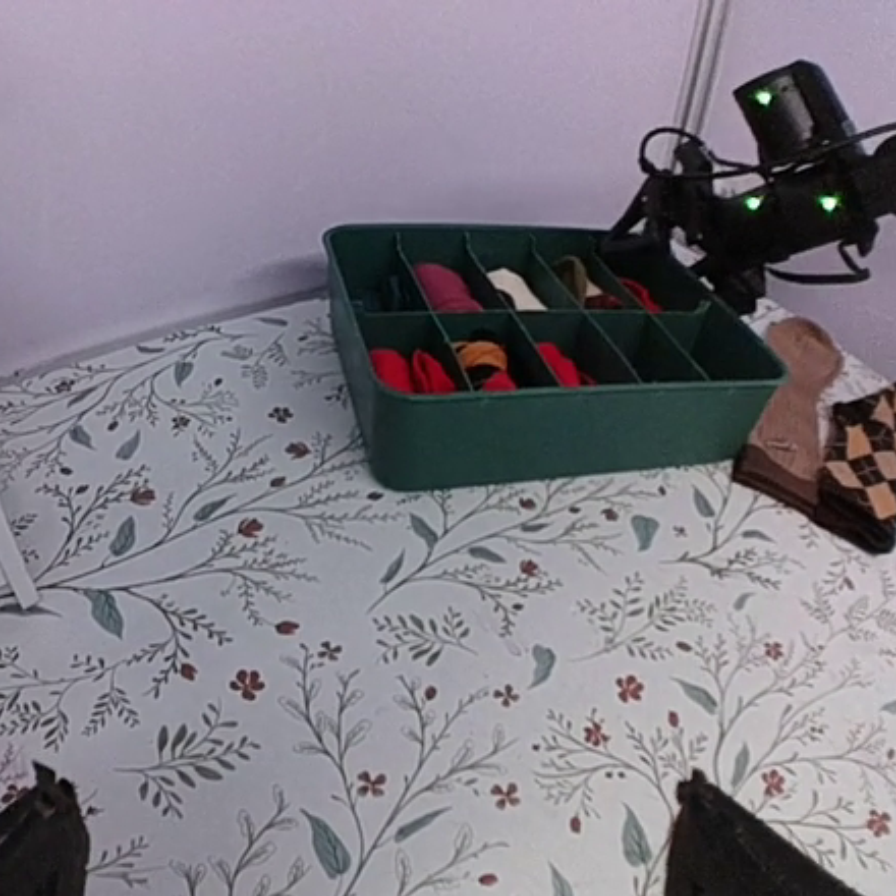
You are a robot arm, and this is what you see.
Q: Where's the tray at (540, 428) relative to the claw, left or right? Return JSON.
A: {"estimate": "right"}
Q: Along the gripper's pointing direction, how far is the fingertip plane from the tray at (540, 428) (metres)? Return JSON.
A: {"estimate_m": 0.32}
